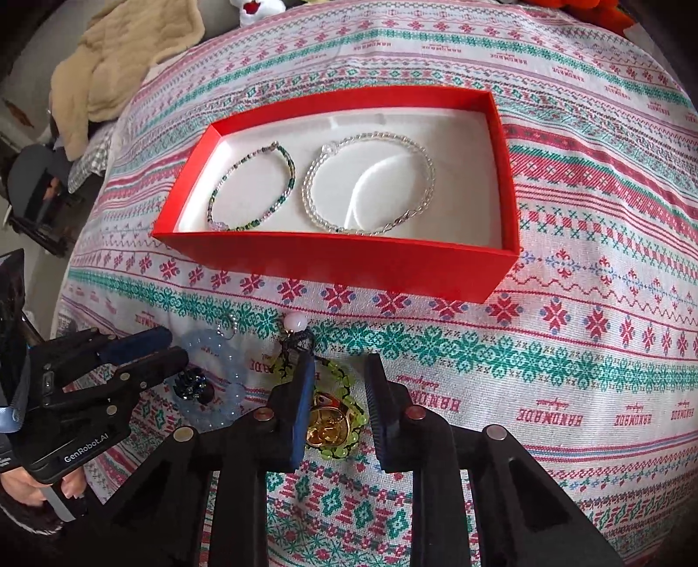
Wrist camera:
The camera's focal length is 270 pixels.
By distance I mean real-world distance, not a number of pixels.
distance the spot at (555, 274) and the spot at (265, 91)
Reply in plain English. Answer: Close to 28.0 centimeters.
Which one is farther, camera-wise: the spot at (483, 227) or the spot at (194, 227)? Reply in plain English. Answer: It would be the spot at (194, 227).
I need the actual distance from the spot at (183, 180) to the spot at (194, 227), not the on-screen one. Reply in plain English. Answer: It's about 3.3 centimeters.
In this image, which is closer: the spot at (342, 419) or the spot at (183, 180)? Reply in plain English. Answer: Pretty sure it's the spot at (342, 419).
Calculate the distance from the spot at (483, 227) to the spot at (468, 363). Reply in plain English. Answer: Best guess: 5.8 centimeters.
